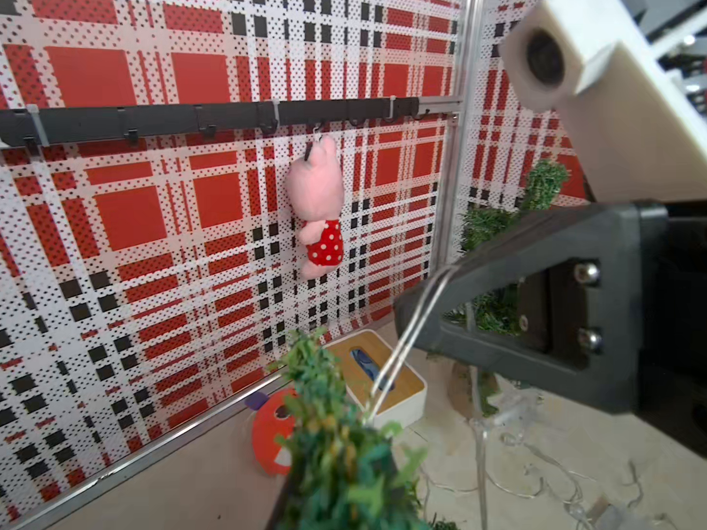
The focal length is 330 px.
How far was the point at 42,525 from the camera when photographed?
1.357ft

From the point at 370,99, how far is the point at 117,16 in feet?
1.169

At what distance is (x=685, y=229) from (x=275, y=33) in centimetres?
49.7

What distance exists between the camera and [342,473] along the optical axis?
0.076 metres

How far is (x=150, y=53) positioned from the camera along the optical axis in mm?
362

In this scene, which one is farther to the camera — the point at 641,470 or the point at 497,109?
the point at 497,109

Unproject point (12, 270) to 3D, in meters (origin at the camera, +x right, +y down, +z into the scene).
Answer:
(-0.380, 0.005, 0.347)

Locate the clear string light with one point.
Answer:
[410,336]

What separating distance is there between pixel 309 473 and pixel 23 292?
0.469 m

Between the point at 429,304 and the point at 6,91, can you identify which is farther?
the point at 6,91

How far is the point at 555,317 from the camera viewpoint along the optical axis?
127 millimetres

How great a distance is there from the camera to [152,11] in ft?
1.148

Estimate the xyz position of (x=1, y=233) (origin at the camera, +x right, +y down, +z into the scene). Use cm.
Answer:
(-37.4, -3.1, 33.1)

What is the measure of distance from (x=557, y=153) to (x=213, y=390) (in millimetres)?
790

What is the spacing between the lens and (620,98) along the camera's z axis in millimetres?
119

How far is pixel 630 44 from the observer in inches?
4.25

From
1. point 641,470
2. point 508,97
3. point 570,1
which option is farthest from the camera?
point 508,97

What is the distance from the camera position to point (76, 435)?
460 mm
